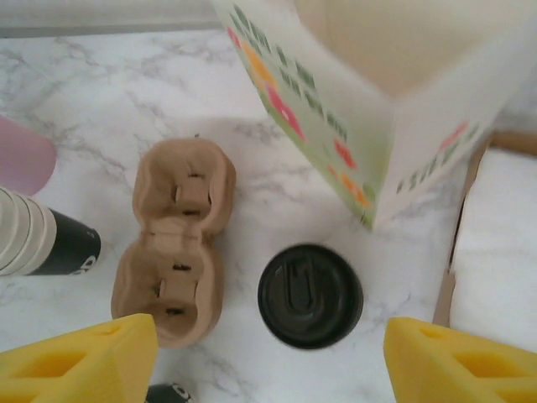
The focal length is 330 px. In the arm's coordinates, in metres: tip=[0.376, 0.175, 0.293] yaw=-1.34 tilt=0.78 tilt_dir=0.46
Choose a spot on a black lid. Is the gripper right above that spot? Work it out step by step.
Black lid: at (310, 297)
Where the gripper would land: (320, 322)
Error right in the picture ≈ -0.008 m
Error up in the picture ≈ 0.019 m
Picture right, in the arm's axes = (cos(yaw), sin(yaw)) = (cos(-1.34), sin(-1.34)) = (0.229, -0.973)
Picture up, in the arm's axes = (-sin(yaw), cos(yaw)) = (0.973, 0.229)
Move = error right × picture right + error up × picture up = -0.008 × (0.229, -0.973) + 0.019 × (0.973, 0.229) = (0.017, 0.012) m
Target = tip + move = (0.376, 0.175) + (0.017, 0.012) = (0.393, 0.187) m
Length of the move = √(0.017² + 0.012²) = 0.021 m
Lined up (within 0.02 m)? 0.021 ≥ 0.02, so no
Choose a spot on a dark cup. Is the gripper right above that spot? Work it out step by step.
Dark cup: at (163, 390)
Where the gripper would land: (320, 322)
Error right in the picture ≈ -0.164 m
Error up in the picture ≈ -0.067 m
Picture right, in the arm's axes = (cos(yaw), sin(yaw)) = (cos(-1.34), sin(-1.34)) = (0.229, -0.973)
Picture up, in the arm's axes = (-sin(yaw), cos(yaw)) = (0.973, 0.229)
Move = error right × picture right + error up × picture up = -0.164 × (0.229, -0.973) + (-0.067) × (0.973, 0.229) = (-0.103, 0.144) m
Target = tip + move = (0.376, 0.175) + (-0.103, 0.144) = (0.273, 0.319) m
Length of the move = √((-0.103)² + 0.144²) = 0.177 m
Lined up (within 0.02 m)? 0.177 ≥ 0.02, so no
